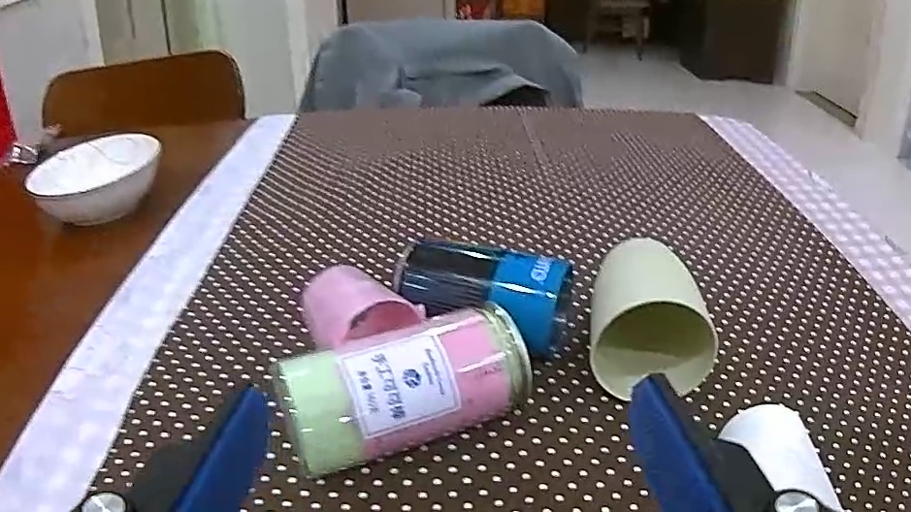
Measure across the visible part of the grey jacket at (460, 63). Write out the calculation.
Actual size ~ 50.2 cm
Opposite edges: (309, 67), (579, 61)
Apparent size = sqrt((579 - 309)**2 + (67 - 61)**2) = 270 px
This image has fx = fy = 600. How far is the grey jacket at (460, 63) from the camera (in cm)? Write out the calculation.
Depth = focal length * actual size / apparent size = 600 * 50.2 / 270 = 111.6 cm
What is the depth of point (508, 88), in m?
1.04
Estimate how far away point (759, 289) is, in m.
0.46
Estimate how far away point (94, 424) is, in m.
0.33
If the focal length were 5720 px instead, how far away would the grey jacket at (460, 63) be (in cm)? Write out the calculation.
Depth = focal length * actual size / apparent size = 5720 * 50.2 / 270 = 1063.5 cm
